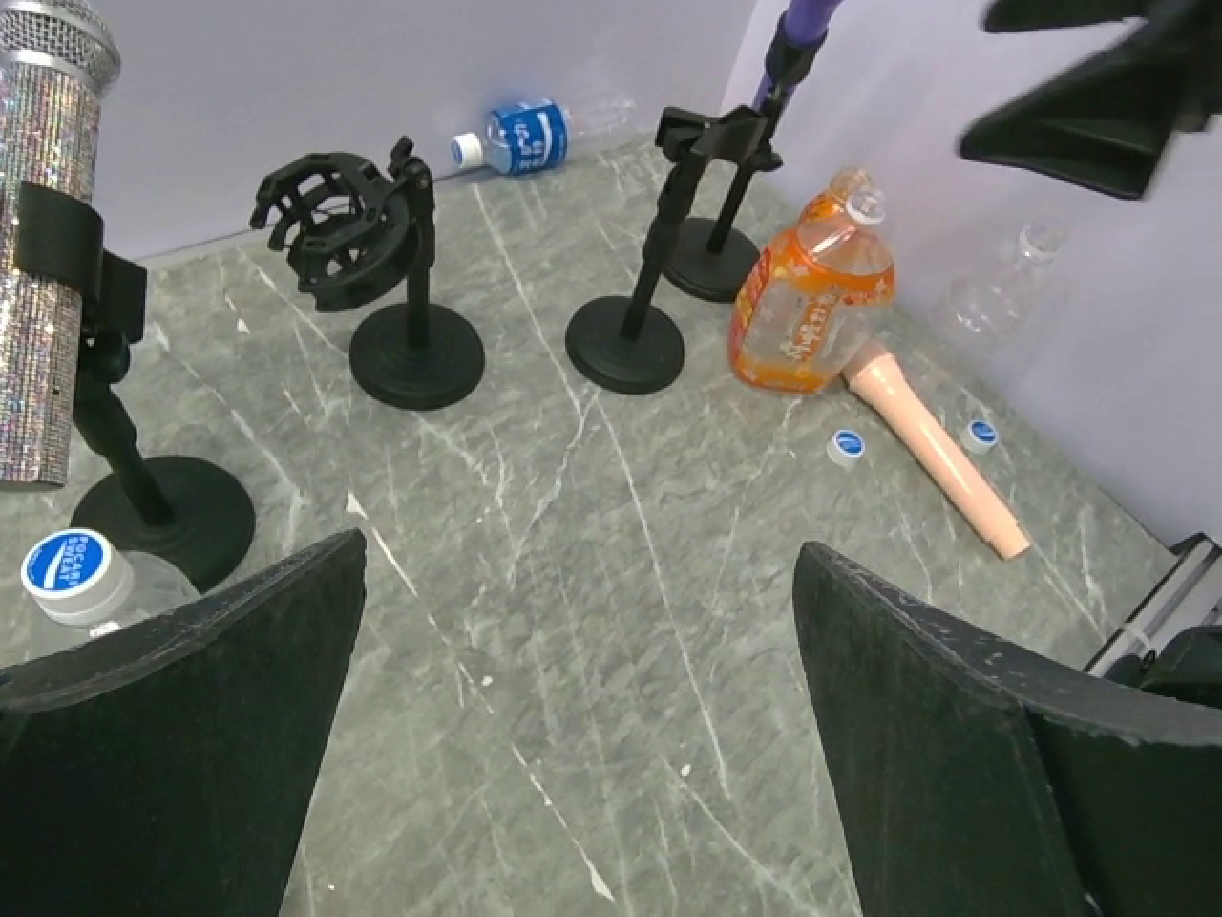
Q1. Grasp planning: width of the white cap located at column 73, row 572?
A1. Best guess: 3.6 cm.

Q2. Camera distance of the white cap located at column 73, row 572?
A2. The camera is 27.2 cm from the white cap located at column 73, row 572.

